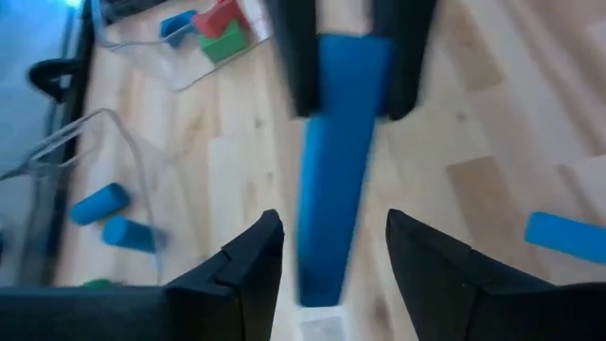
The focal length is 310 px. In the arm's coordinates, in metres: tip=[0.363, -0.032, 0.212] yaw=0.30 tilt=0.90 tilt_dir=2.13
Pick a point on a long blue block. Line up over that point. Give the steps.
Long blue block: at (354, 56)
Spot straight below the gripper: (334, 227)
Error right in the image ≈ 0.019 m
Error up in the image ≈ 0.015 m
Image right, in the arm's axes = (cos(yaw), sin(yaw)) = (cos(0.30), sin(0.30)) = (0.955, 0.296)
Image up, in the arm's axes = (-sin(yaw), cos(yaw)) = (-0.296, 0.955)
Move = error right × image right + error up × image up = 0.019 × (0.955, 0.296) + 0.015 × (-0.296, 0.955) = (0.014, 0.020) m
Goal = tip + move = (0.363, -0.032) + (0.014, 0.020) = (0.377, -0.012) m
Distance to move = √(0.014² + 0.020²) = 0.024 m
Lined up before moving (within 0.02 m)? 0.024 ≥ 0.02, so no
